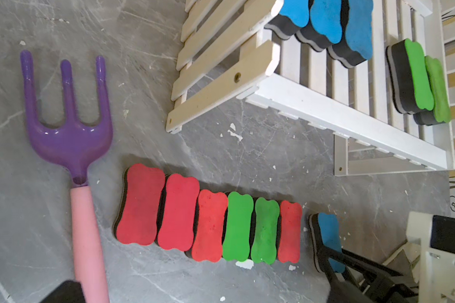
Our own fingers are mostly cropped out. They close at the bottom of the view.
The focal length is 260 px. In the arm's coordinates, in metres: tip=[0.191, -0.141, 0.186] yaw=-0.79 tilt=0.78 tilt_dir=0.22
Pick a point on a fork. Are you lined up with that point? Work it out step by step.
Fork: pixel (68, 132)
Going straight down, the gripper lands at: (116, 236)
Error right in the picture ≈ -0.046 m
Error up in the picture ≈ 0.089 m
Picture right, in the arm's axes = (cos(yaw), sin(yaw)) = (cos(-0.79), sin(-0.79)) = (0.704, -0.710)
Picture up, in the arm's axes = (-sin(yaw), cos(yaw)) = (0.710, 0.704)
Move = error right × picture right + error up × picture up = -0.046 × (0.704, -0.710) + 0.089 × (0.710, 0.704) = (0.031, 0.095) m
Target = tip + move = (0.191, -0.141) + (0.031, 0.095) = (0.222, -0.046) m
Distance to move = √(0.031² + 0.095²) = 0.100 m
Lined up (within 0.02 m)? 0.100 ≥ 0.02, so no
